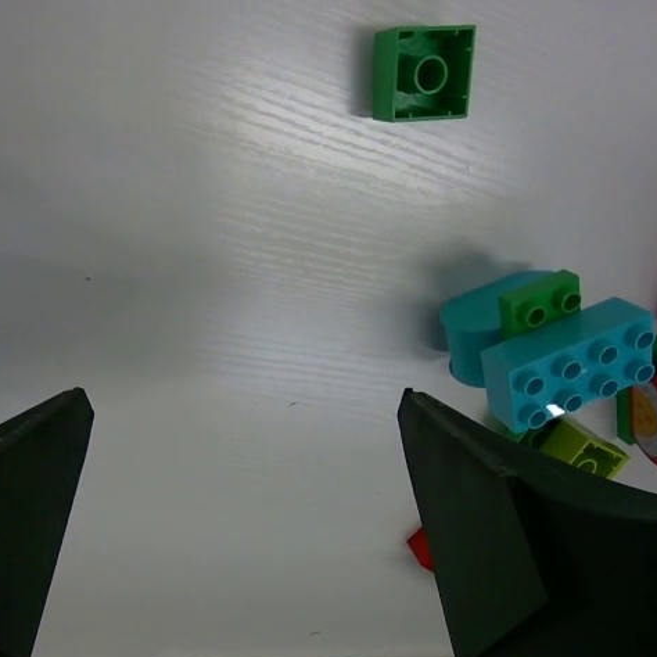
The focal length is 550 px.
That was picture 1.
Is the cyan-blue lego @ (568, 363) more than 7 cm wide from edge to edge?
No.

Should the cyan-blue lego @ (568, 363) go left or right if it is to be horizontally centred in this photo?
Left.

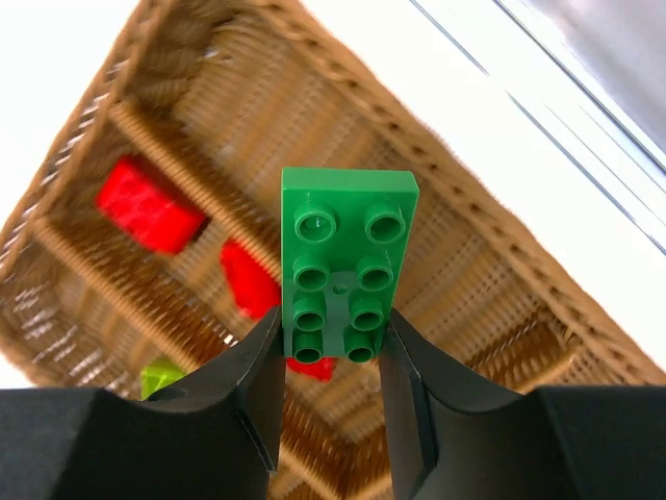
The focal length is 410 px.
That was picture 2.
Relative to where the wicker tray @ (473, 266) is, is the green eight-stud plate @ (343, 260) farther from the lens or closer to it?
Closer.

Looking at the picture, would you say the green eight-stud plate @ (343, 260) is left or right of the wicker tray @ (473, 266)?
Left.

